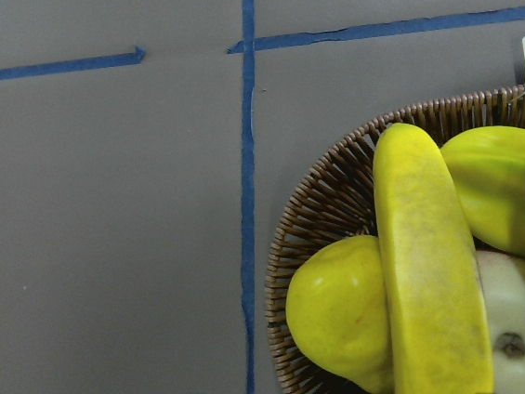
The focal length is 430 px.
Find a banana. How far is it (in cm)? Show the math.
Pixel: (437, 308)
Endpoints: (382, 264), (474, 254)
Size in the image = √((474 − 382)² + (264 − 254)²) = 93 px
Real size ≈ 4.0 cm
Depth = focal length × real size ÷ size in the image = 430 × 4.0 ÷ 93 = 18.5 cm
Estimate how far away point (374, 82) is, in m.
0.31
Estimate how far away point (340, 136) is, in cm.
30.5
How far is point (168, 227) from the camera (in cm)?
31.9
